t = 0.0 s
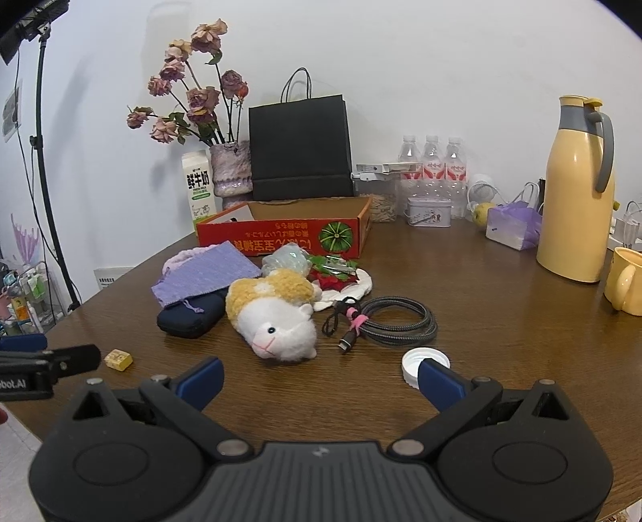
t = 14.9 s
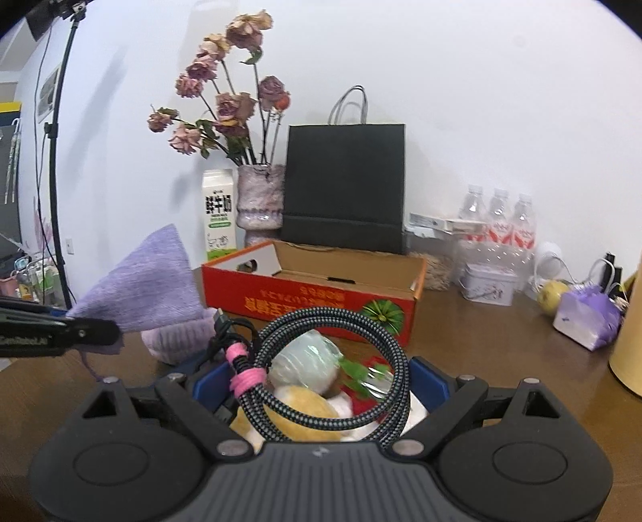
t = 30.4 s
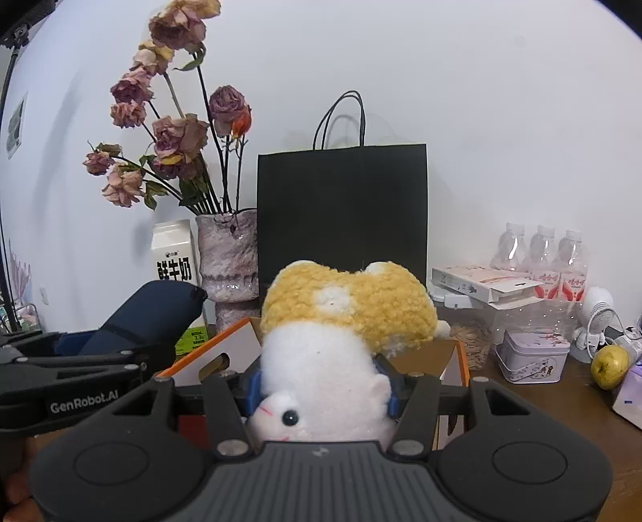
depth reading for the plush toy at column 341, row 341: 0.118 m
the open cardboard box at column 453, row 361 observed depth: 0.353 m
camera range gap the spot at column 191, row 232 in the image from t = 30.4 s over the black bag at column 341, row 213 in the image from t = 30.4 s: 0.079 m
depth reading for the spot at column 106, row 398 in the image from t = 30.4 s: 0.100 m
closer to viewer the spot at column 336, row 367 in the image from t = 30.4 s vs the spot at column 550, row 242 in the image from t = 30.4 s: the spot at column 336, row 367 in the image from t = 30.4 s
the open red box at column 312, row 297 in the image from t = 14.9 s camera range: 0.383 m
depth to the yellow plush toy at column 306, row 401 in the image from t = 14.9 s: 0.196 m
